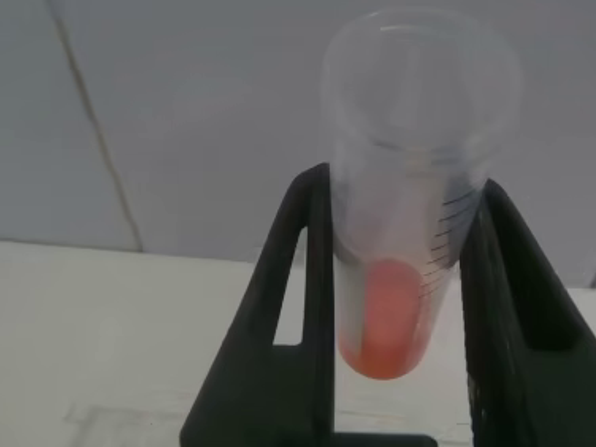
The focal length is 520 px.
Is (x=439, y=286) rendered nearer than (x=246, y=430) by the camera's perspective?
No

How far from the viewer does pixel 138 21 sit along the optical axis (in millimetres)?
332

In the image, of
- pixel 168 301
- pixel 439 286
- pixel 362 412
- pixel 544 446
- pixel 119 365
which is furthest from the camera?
pixel 168 301

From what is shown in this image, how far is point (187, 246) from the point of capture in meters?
0.463

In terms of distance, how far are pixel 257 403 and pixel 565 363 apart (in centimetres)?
4.5

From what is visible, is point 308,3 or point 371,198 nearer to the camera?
point 371,198

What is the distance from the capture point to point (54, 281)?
0.464 m

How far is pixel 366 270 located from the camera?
0.114 m

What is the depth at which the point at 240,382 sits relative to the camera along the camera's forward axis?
7.6 centimetres

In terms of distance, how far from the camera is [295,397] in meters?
0.073

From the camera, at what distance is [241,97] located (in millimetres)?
355

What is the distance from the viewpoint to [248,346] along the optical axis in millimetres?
81

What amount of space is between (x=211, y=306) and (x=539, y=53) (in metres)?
0.308

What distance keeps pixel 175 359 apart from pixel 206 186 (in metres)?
0.133

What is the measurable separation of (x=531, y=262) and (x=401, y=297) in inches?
1.40

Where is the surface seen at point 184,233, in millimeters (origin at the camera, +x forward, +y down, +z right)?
(453, 8, -95)

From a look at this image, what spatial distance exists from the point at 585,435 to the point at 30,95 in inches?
16.22

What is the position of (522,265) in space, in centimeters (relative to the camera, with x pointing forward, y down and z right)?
(9.0, 0.8, 4.1)

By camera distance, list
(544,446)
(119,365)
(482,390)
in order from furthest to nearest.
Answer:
(119,365), (482,390), (544,446)

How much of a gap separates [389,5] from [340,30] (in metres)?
0.034

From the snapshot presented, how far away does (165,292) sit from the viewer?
0.447 metres

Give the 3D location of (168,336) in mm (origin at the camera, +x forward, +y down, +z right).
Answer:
(414, 88, -99)

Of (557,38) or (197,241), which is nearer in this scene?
(557,38)
